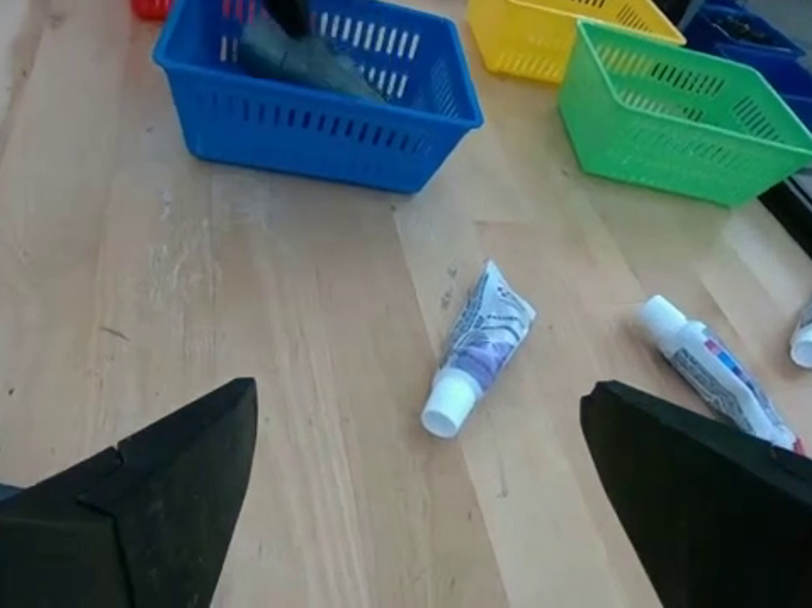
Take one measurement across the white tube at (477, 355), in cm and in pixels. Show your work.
Actual span ≈ 2.5 cm
Opposite edges: (449, 341), (503, 369)
Span in pixels = √((503 - 449)² + (369 - 341)²) = 61 px
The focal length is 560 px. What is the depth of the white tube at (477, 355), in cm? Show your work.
Depth = focal length × actual span / span in pixels = 560 × 2.5 / 61 = 23.0 cm
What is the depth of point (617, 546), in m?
0.208
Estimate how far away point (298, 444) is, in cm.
20.3
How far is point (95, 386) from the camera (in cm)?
19.8
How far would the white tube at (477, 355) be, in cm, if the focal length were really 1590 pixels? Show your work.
Depth = focal length × actual span / span in pixels = 1590 × 2.5 / 61 = 65.2 cm
